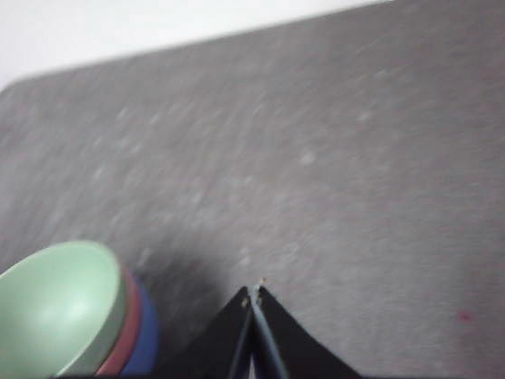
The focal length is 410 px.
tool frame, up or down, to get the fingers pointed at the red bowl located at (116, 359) down
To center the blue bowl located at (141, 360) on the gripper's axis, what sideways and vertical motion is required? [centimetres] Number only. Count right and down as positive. [-8.4, 14.0]
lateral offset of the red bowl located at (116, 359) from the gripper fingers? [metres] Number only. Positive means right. -0.096
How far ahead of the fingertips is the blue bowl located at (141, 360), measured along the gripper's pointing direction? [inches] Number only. 5.3
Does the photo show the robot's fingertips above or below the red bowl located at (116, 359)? Above
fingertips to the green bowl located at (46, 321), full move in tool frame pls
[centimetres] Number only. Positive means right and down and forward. [-18.9, 15.4, 20.5]
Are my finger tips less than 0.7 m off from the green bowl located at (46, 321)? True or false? True
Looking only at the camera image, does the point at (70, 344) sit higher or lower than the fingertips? Lower
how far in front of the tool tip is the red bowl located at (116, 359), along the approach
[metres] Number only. 0.120
